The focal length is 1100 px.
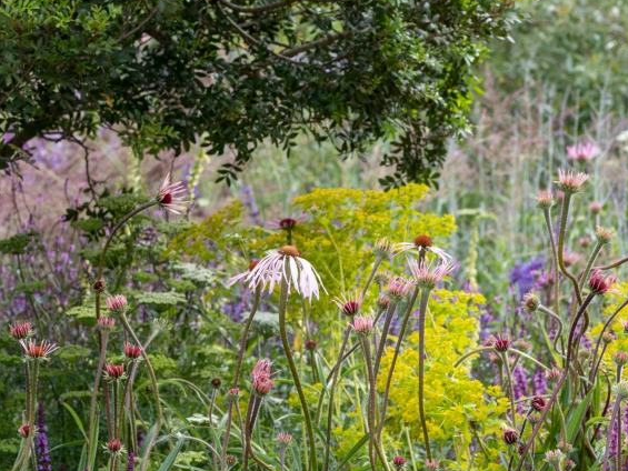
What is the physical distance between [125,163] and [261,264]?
183 inches

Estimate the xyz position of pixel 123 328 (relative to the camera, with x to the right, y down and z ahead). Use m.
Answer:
(-0.59, 0.29, 3.46)

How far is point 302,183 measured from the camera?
7.01 m

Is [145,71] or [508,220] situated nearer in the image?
[145,71]

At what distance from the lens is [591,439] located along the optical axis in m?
2.92

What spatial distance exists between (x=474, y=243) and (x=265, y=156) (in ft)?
9.10

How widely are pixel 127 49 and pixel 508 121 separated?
4420 millimetres

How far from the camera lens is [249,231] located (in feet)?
12.0

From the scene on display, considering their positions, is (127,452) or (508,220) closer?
(127,452)

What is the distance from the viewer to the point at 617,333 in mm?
3222

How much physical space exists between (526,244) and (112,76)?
340cm

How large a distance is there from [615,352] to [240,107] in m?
1.43

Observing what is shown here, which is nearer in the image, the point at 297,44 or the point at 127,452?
the point at 127,452

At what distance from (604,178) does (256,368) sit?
14.1 ft

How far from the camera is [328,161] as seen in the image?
722 cm

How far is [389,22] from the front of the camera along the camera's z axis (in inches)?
130

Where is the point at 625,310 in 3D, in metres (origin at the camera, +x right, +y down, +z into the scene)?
(0.87, 0.21, 3.04)

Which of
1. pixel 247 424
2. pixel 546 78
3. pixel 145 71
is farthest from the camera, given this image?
pixel 546 78

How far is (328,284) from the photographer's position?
376 cm

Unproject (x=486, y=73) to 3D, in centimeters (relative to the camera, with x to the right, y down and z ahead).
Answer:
(115, -108, 734)

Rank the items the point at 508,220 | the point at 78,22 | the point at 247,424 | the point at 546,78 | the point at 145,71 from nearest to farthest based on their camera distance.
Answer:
1. the point at 247,424
2. the point at 78,22
3. the point at 145,71
4. the point at 508,220
5. the point at 546,78

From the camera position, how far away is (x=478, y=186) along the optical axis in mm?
7499

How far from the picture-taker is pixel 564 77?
8176 mm
